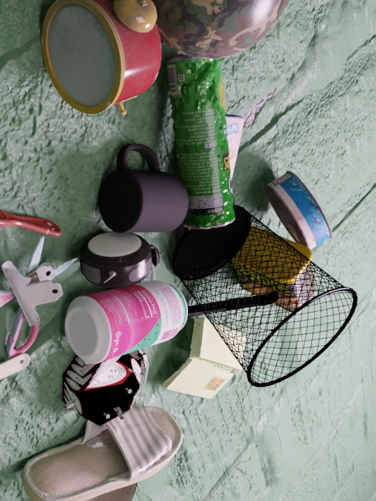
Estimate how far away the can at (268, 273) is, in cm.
105.1
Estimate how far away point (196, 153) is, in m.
0.790
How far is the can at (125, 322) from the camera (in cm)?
86.5
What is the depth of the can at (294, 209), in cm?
103.6
